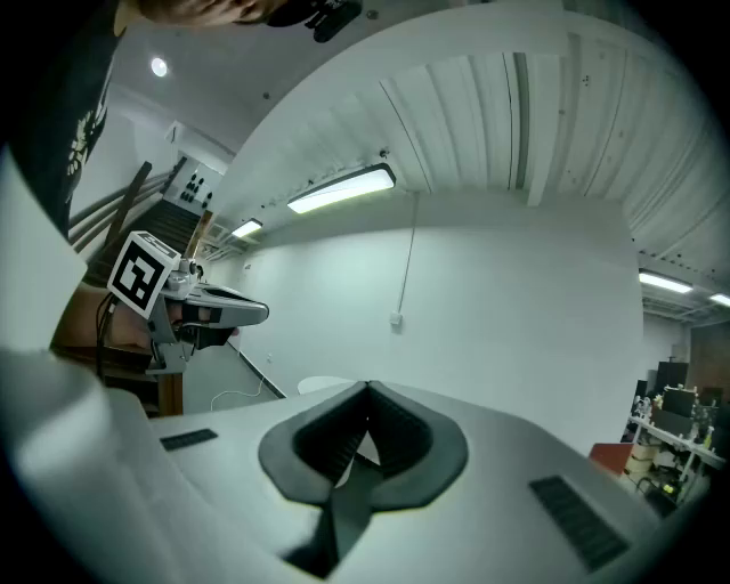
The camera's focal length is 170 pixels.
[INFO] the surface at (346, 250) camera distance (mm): 1866
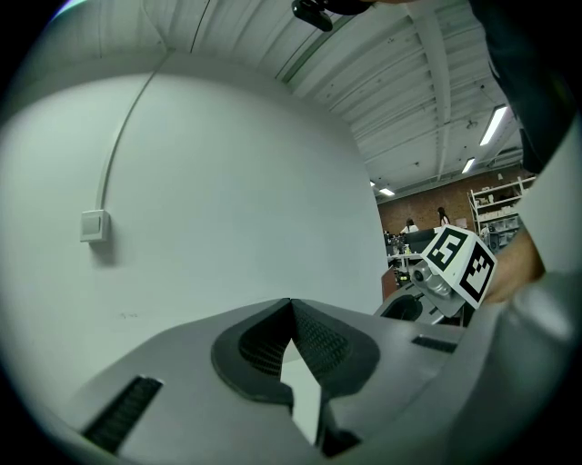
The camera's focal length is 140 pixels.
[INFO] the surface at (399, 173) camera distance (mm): 3235
